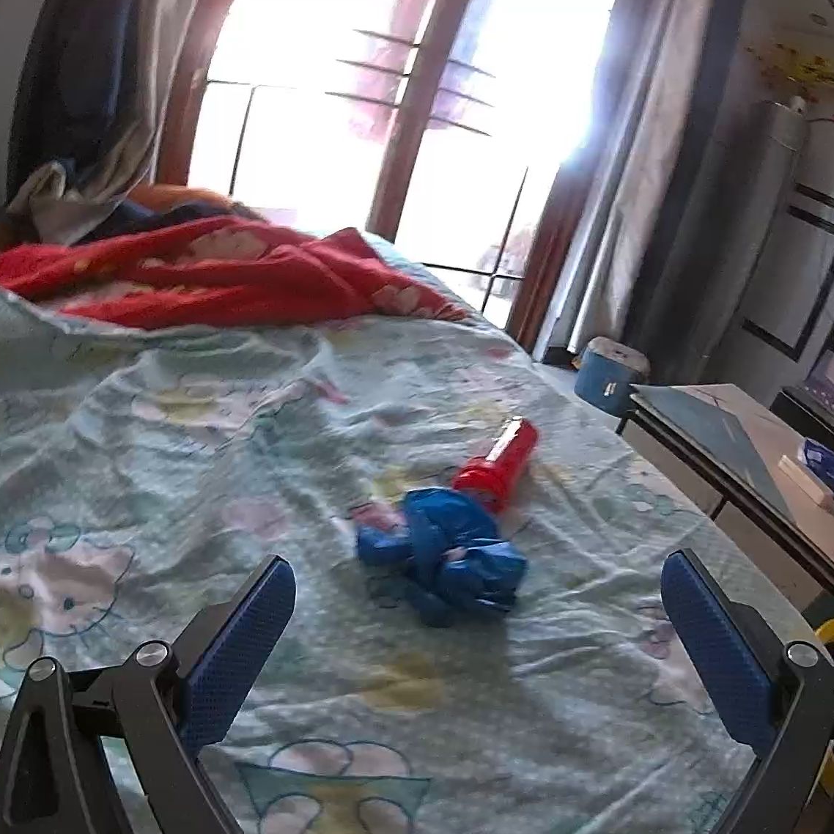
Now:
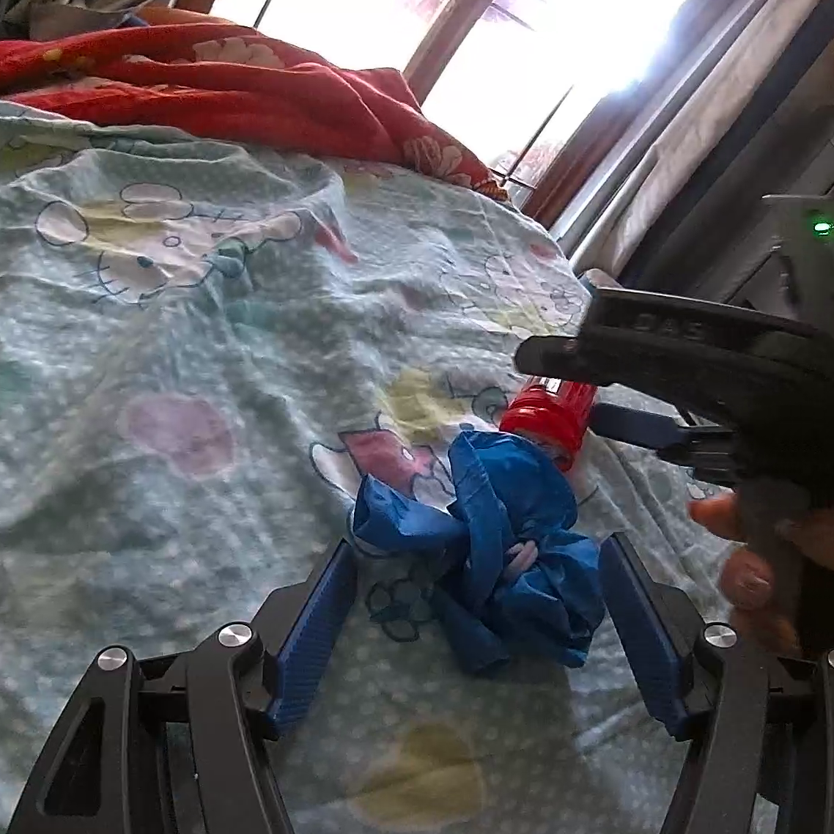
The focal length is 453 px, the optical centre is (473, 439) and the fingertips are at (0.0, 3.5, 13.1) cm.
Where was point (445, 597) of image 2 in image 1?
[410, 583]
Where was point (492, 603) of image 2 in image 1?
[434, 580]
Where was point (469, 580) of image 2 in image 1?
[418, 568]
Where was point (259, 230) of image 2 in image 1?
[279, 397]
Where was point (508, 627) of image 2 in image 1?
[445, 592]
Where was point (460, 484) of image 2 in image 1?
[408, 519]
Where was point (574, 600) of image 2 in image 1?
[485, 573]
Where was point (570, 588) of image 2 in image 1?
[482, 567]
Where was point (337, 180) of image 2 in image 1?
[326, 344]
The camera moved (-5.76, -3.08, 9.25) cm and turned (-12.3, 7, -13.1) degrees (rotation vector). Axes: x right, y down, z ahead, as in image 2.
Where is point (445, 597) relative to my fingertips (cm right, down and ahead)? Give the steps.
In image 1: (410, 583)
Lens distortion: small
Corrected for the turn = (410, 583) rotated by (12.3, -7, 13.1) degrees = (336, 461)
Shift in y = 461 − 597 = -136 px
Pixels from centre = 461 − 439 = 22 px
Depth = (focal length × move down − pixels from centre × move ahead) / shift = (453 × (-3.08) − 22 × 9.25) / (-136) = (-1395.24 − 203.5) / (-136) = -1598.74 / (-136) = 11.8 cm
Right of the camera ≈ -0.8 cm
Down from the camera ≈ 4.3 cm
Offset = (right, down, depth) − fingertips = (-0.8, 4.3, 11.8) − (0.0, 3.5, 13.1) = (-0.8, 0.8, -1.3) cm
Would closing now pinch that exact spot? yes
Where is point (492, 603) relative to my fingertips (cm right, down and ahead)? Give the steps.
In image 1: (434, 580)
Lens distortion: small
Corrected for the turn = (434, 580) rotated by (12.3, -7, 13.1) degrees = (361, 463)
Shift in y = 463 − 603 = -140 px
Pixels from centre = 463 − 439 = 24 px
Depth = (focal length × move down − pixels from centre × move ahead) / shift = (453 × (-3.08) − 24 × 9.25) / (-140) = (-1395.24 − 222) / (-140) = -1617.24 / (-140) = 11.6 cm
Right of the camera ≈ 0.5 cm
Down from the camera ≈ 4.4 cm
Offset = (right, down, depth) − fingertips = (0.5, 4.4, 11.6) − (0.0, 3.5, 13.1) = (0.5, 0.9, -1.5) cm
Would closing now pinch that exact spot? yes
